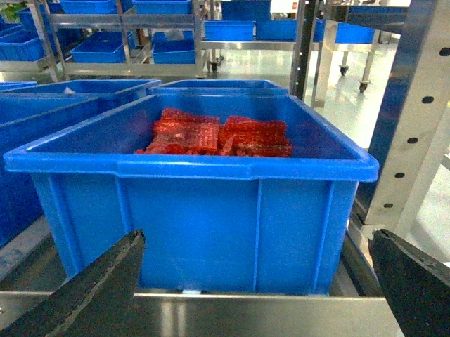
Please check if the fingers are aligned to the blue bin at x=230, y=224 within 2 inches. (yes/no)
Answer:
No
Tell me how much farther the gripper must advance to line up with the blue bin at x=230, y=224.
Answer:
Roughly 14.2 centimetres
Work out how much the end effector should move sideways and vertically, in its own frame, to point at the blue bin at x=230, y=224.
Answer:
Left 1.1 centimetres / down 11.3 centimetres
